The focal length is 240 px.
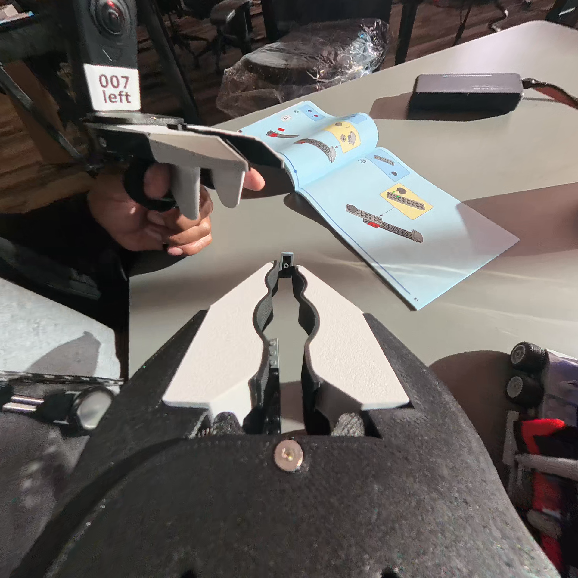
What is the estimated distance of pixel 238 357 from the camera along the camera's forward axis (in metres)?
0.08

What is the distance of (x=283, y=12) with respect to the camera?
3.144ft

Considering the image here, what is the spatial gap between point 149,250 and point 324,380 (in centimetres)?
28.7

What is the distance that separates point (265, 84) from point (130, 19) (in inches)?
29.48

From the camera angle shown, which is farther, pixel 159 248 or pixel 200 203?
pixel 159 248

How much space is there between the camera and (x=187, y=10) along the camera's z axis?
8.136ft

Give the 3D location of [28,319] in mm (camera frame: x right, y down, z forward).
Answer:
(-192, 23, 179)

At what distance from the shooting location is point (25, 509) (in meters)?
0.14

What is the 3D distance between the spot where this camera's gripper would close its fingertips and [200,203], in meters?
0.13

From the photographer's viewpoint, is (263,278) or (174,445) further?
(263,278)

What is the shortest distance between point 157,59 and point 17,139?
1772 millimetres

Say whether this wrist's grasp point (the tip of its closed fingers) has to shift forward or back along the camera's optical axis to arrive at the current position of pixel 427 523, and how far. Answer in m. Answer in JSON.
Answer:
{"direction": "back", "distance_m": 0.111}

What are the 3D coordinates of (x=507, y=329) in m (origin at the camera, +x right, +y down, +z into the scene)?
(0.172, 0.032, 0.191)

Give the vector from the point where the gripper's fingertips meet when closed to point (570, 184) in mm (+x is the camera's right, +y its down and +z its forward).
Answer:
(292, -93, 97)

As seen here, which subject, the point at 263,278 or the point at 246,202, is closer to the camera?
the point at 263,278

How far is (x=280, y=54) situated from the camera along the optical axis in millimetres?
764

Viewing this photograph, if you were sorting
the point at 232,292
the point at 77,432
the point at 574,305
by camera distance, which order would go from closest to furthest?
the point at 232,292 → the point at 77,432 → the point at 574,305

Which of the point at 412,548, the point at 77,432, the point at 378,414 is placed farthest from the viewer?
the point at 77,432

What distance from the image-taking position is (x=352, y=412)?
0.212 feet

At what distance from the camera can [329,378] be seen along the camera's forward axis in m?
0.07

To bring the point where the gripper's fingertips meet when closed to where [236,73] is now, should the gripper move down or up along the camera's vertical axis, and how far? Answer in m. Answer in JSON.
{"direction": "up", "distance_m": 0.724}

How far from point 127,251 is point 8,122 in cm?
411.4

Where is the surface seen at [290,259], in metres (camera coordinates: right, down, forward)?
(0.001, -0.019, 0.154)

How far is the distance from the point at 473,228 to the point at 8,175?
10.815 ft

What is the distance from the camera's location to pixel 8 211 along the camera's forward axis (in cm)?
180.4

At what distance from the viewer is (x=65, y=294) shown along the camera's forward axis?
230mm

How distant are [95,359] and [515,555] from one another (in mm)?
263
